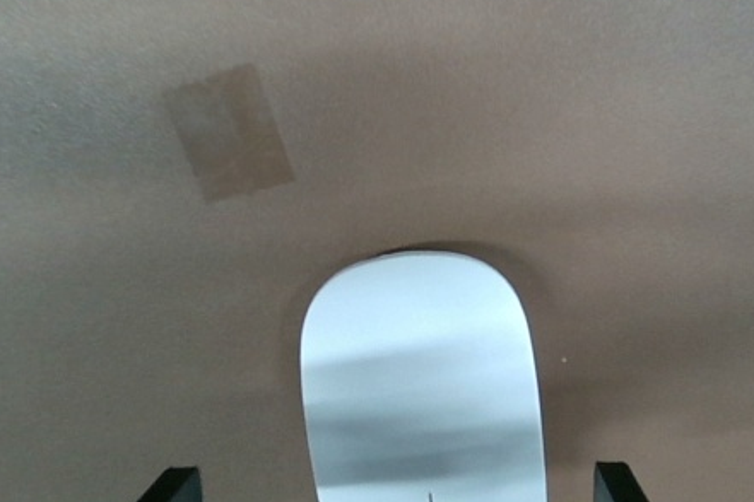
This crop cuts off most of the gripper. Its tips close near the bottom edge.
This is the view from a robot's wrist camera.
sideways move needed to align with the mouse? That's 0.5 cm right.
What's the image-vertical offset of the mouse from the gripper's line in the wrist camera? Around 2.1 cm up, I think.
